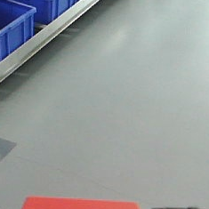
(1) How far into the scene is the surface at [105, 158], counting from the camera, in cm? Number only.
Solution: 171.2
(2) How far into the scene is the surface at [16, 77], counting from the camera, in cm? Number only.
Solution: 235.3
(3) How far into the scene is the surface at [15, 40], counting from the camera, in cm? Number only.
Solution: 209.2
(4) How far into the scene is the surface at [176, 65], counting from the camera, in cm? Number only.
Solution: 227.9
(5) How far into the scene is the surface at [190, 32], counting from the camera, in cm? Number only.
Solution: 259.1
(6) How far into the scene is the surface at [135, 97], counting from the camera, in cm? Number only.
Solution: 206.3
